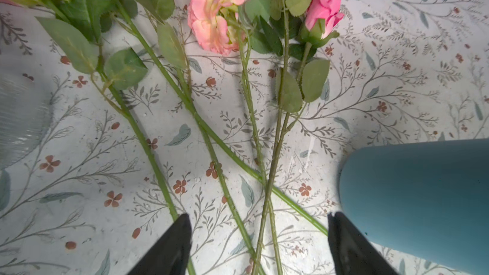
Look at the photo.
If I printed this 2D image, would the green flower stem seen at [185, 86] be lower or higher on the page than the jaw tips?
higher
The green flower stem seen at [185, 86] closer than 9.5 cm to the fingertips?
no
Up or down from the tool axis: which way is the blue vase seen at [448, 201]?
down
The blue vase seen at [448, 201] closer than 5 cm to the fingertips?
no
